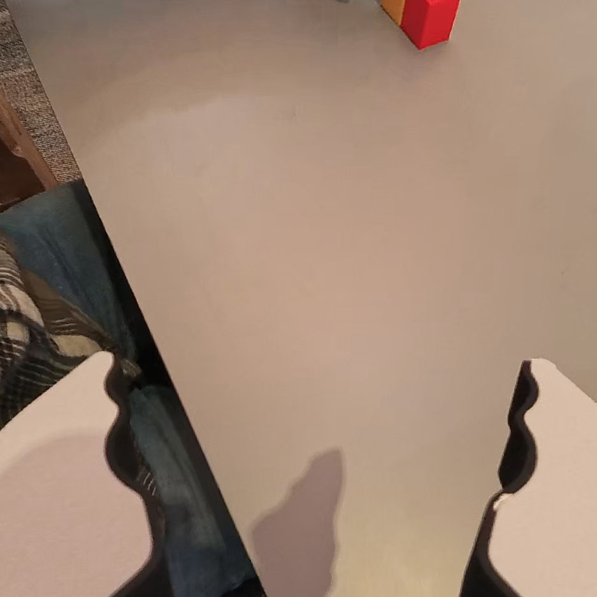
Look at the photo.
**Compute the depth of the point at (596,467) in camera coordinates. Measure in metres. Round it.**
0.08 metres.

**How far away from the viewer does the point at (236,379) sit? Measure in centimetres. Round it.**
33 centimetres or so.

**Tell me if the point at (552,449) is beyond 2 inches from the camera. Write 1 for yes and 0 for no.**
1

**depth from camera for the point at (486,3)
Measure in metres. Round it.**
The depth is 0.51 metres.

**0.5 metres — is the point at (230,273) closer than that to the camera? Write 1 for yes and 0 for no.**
1

